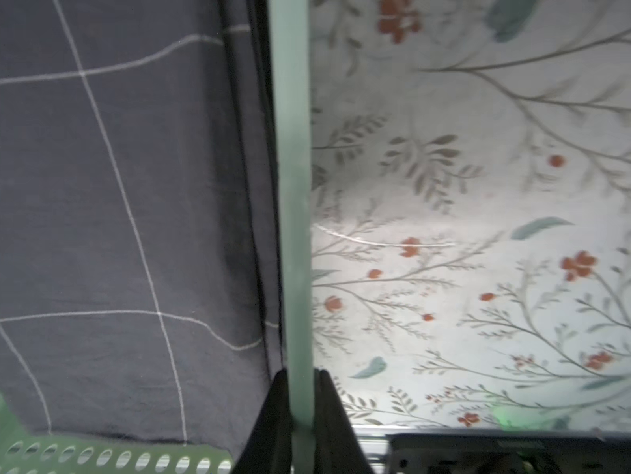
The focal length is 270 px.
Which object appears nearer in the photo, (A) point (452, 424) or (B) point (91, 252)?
(B) point (91, 252)

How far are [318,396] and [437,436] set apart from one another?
202 millimetres

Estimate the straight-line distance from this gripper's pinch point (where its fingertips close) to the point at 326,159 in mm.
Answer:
97

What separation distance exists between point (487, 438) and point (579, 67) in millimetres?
243

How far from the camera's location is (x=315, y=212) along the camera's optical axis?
0.149m

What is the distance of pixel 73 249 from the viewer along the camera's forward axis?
0.109m

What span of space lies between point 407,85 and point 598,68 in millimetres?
85

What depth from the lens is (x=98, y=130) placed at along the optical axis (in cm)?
9.2

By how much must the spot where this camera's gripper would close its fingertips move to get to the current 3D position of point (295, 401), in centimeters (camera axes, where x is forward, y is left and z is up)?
(-2.5, 0.3, 0.8)

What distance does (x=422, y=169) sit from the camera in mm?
141

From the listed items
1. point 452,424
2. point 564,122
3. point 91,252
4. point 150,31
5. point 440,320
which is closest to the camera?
point 150,31

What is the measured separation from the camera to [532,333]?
181 mm

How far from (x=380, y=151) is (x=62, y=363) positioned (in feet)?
0.651

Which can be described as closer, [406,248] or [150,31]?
[150,31]

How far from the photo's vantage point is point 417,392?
20.1cm

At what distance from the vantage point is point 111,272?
0.115 m

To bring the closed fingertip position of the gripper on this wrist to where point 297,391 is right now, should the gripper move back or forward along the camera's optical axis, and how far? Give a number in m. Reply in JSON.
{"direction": "back", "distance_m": 0.025}

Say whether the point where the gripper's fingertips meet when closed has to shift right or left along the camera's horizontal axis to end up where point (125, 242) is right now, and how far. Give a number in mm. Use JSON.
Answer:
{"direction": "left", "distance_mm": 78}

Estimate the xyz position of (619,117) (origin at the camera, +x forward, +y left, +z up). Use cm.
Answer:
(13.2, -14.6, 5.4)

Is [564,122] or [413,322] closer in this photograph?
[564,122]

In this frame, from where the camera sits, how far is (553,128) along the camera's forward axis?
13.4 centimetres

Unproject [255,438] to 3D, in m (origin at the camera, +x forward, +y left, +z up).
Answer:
(0.064, 0.015, -0.045)

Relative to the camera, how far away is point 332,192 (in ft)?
0.477

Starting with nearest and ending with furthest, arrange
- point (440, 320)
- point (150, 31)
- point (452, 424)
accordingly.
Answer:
point (150, 31) → point (440, 320) → point (452, 424)

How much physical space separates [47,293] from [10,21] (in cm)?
9.9

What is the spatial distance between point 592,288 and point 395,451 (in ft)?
0.573

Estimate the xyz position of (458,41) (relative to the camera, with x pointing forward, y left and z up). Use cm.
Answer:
(12.1, -6.5, 8.2)
